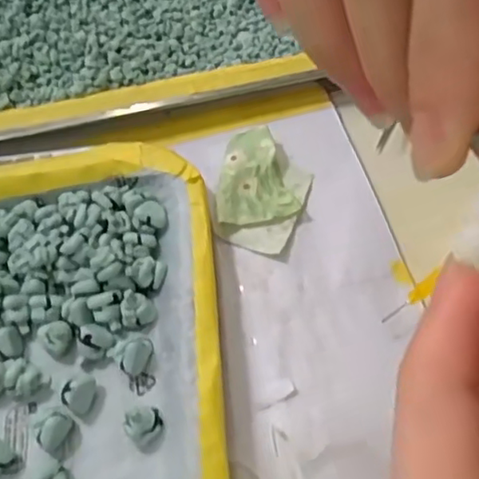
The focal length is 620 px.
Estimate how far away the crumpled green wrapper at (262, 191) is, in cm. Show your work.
Edge pixels: (268, 127), (230, 243)
Physical size ≈ 5.1 cm
Apparent size = √((268 − 230)² + (243 − 127)²) = 122 px
Distance = focal length × physical size / apparent size = 620 × 5.1 / 122 = 25.9 cm
